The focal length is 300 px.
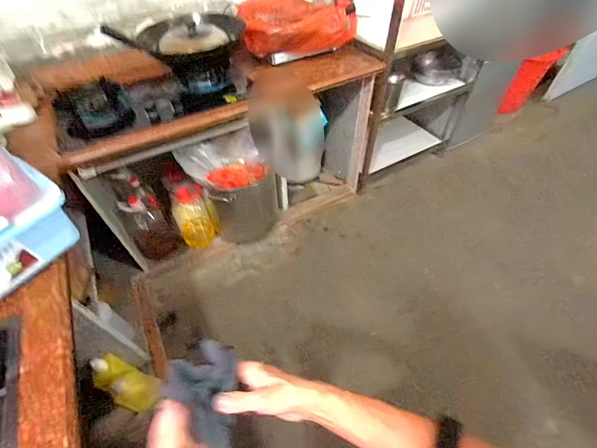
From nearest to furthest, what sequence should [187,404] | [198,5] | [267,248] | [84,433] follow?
[187,404]
[84,433]
[198,5]
[267,248]

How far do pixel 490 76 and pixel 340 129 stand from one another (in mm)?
923

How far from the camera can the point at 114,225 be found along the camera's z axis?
47.96 inches

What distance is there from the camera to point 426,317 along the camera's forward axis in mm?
1402

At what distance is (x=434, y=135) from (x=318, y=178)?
0.892m

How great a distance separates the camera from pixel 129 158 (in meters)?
1.171

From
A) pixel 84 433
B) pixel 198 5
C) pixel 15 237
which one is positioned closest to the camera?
pixel 84 433

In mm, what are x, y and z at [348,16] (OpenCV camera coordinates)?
(191, -793, 1138)

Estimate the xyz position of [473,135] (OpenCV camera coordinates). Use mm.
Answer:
(1143, -575, 1970)

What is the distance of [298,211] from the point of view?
5.669 ft

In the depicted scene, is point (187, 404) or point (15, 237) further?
point (15, 237)

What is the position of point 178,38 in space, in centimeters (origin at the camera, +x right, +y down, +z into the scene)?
(-43.5, -66.7, 106.2)

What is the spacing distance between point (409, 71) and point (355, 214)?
36.06 inches

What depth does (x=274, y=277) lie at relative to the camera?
161.5cm

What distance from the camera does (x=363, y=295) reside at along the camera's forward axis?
1.616 meters

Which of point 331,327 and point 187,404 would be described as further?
point 331,327

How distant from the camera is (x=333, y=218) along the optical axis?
1.788 m

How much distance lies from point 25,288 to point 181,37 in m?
0.934

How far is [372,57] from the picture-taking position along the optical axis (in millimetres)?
1330

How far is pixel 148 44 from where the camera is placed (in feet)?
3.570

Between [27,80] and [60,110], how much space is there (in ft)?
0.977

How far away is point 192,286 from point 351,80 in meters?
1.277
